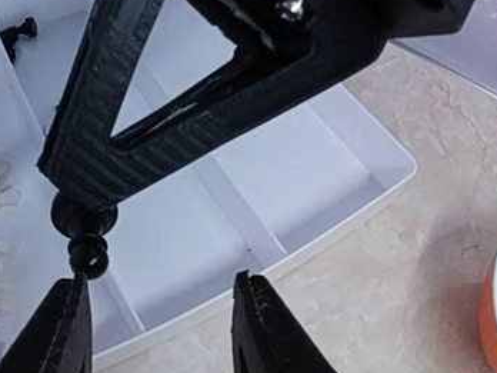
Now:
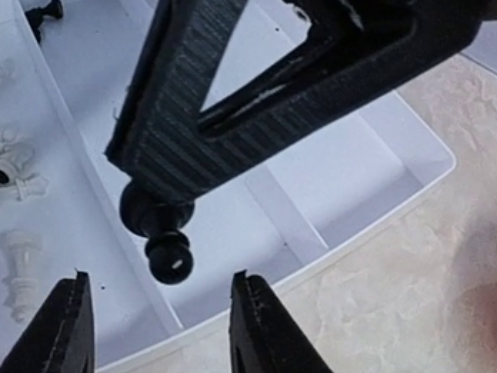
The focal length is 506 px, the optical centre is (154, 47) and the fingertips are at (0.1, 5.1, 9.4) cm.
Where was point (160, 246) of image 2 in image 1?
[79, 245]
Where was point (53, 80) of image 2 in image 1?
[25, 97]
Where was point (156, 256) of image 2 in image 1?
[75, 254]
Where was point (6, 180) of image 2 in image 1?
out of view
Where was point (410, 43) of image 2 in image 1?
[310, 62]
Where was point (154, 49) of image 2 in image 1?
[76, 74]
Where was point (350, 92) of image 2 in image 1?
[253, 108]
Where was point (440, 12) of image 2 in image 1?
[339, 32]
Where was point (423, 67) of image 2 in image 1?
[327, 84]
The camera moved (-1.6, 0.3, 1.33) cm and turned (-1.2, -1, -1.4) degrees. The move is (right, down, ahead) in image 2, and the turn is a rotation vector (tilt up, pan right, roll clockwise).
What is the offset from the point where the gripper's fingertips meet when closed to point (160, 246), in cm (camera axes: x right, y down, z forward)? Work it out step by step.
Match in image 1: (79, 245)
Lens distortion: too large to triangulate
Depth by eye ~ 8.8 cm
Right of the camera = (x - centre x) * depth / focal length = (160 - 154) * 8.8 / 506 = 0.1 cm
Down from the camera = (y - centre y) * depth / focal length = (246 - 47) * 8.8 / 506 = 3.5 cm
From the fingertips = (right, down, depth) - fingertips = (0.1, 3.5, 8.8) - (0.1, 5.1, 9.4) = (0.0, -1.6, -0.6) cm
Between the fingers? maybe
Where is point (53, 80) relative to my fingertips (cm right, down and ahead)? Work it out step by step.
Match in image 1: (25, 97)
Lens distortion: too large to triangulate
Depth by eye ~ 30.2 cm
Right of the camera = (x - centre x) * depth / focal length = (53 - 154) * 30.2 / 506 = -6.0 cm
Down from the camera = (y - centre y) * depth / focal length = (80 - 47) * 30.2 / 506 = 2.0 cm
From the fingertips = (right, down, depth) - fingertips = (-6.0, 2.0, 30.2) - (0.1, 5.1, 9.4) = (-6.1, -3.1, 20.8) cm
Between the fingers? no
